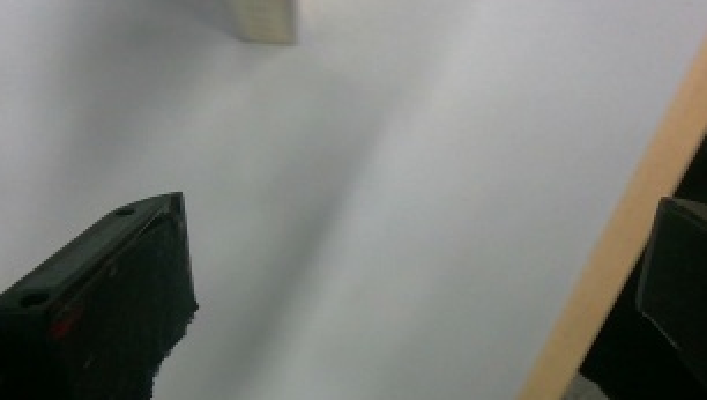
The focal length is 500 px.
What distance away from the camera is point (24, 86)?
7.48 inches

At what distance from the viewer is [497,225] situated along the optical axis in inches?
8.37

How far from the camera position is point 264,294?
205 millimetres

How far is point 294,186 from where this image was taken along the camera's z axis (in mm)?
202

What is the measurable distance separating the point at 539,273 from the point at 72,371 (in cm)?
19.2

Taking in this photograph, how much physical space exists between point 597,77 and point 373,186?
0.107 meters

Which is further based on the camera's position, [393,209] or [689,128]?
[689,128]

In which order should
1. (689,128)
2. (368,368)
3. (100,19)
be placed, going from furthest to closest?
(689,128) > (368,368) > (100,19)

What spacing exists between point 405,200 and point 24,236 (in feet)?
0.490

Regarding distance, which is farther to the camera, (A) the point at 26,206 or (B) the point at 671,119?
(B) the point at 671,119

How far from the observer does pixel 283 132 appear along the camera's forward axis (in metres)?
0.200

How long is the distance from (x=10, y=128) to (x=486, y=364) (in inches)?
8.43

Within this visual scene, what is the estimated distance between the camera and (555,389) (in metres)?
0.236

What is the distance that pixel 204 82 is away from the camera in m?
0.196

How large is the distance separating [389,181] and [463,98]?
0.151ft

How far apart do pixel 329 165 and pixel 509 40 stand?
9.1cm

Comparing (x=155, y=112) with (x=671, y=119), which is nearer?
(x=155, y=112)

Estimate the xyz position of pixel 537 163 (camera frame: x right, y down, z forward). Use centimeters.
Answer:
(7.9, -1.6, 21.2)

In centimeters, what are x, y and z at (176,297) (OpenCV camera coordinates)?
(-3.1, 1.7, 9.0)

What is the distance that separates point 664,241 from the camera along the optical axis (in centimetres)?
8.7

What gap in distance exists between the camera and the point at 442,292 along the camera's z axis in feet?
0.698

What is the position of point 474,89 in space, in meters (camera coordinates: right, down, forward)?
(0.050, -0.046, 0.206)

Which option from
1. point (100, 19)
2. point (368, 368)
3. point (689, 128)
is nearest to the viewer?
point (100, 19)
